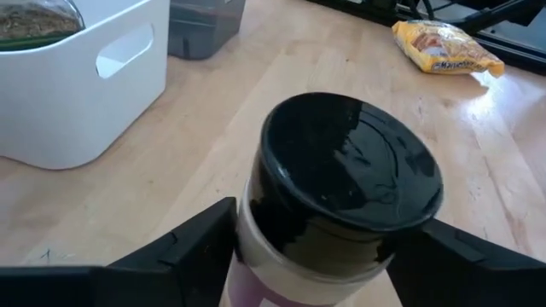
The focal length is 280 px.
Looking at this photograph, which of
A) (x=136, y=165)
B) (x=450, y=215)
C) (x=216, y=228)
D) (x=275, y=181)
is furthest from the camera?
(x=450, y=215)

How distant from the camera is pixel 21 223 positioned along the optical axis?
0.470 feet

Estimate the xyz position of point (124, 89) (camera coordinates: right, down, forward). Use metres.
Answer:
(-0.101, -0.045, 0.185)

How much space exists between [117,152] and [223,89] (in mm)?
113

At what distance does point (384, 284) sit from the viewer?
0.159 m

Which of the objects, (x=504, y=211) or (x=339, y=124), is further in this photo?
(x=504, y=211)

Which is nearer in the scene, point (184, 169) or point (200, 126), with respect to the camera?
point (184, 169)

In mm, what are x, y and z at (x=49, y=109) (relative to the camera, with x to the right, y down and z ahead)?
(-111, -23, 134)

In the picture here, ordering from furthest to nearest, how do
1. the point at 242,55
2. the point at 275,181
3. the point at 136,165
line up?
1. the point at 242,55
2. the point at 136,165
3. the point at 275,181

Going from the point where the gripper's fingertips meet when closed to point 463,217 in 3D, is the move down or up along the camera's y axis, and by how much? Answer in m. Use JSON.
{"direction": "down", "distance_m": 0.027}

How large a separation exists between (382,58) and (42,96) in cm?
38.6

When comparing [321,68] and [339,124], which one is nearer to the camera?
[339,124]

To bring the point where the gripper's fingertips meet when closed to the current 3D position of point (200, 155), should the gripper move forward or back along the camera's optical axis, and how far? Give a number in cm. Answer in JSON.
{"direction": "forward", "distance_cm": 9.0}

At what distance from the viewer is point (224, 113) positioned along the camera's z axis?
238 millimetres

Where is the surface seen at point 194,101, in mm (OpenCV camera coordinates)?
(-71, -48, 242)

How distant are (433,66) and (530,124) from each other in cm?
13.3

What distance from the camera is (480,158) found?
0.874ft

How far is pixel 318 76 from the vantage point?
1.036 ft

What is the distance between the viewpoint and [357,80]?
1.075ft

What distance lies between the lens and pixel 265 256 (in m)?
0.070

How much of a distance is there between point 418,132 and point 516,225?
0.360ft

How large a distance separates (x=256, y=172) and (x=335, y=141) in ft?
0.064

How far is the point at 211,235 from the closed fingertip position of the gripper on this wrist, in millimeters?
43

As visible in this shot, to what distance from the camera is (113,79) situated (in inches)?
6.66

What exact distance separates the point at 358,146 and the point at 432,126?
0.270 m

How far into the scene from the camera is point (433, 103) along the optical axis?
1.066ft

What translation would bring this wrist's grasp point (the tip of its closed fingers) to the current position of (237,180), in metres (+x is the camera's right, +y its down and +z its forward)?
(-0.036, -0.003, 0.081)
